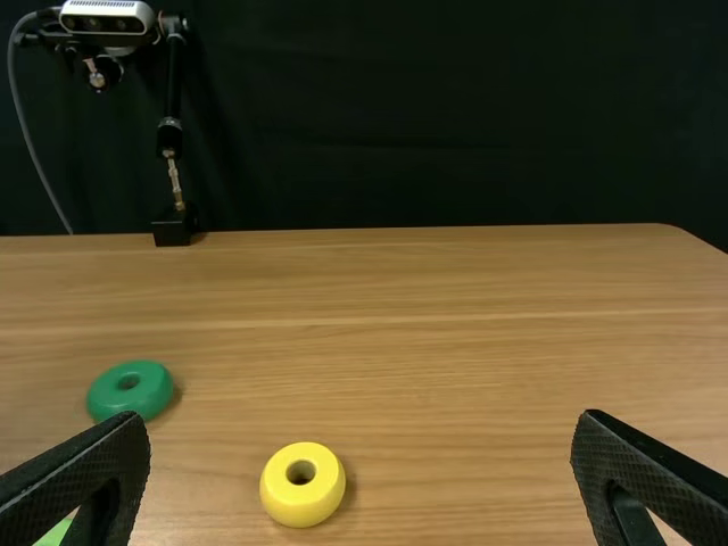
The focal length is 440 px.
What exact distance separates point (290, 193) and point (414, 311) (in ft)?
1.230

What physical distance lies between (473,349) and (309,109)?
1.514 ft

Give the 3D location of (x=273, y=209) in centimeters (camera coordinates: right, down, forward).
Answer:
(-13.9, -11.0, 74.3)

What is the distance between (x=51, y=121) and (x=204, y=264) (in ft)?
1.194

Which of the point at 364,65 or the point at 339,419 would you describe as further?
the point at 364,65

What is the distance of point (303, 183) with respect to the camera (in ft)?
2.370

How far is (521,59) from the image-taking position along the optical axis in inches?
24.98

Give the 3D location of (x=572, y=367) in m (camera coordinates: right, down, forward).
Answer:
(0.178, 0.077, 0.362)

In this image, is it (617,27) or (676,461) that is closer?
(676,461)

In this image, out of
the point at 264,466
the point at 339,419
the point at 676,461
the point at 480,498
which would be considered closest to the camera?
the point at 676,461

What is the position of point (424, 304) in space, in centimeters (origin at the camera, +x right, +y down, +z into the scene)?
(7.0, 3.0, 45.2)

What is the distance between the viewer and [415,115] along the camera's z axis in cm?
67.2

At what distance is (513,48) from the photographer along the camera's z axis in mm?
628

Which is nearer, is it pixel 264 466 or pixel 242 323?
pixel 264 466

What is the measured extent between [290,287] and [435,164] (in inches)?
13.78

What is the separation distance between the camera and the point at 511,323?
41.9 centimetres

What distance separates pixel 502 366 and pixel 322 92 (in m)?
0.490

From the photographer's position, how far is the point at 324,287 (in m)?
0.486

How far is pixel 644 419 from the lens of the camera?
31.3 cm

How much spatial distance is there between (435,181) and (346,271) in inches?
11.24

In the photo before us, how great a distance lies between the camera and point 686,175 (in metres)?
0.703

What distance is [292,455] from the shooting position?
262mm

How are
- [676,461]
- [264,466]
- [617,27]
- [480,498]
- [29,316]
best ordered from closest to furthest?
[676,461] → [480,498] → [264,466] → [29,316] → [617,27]
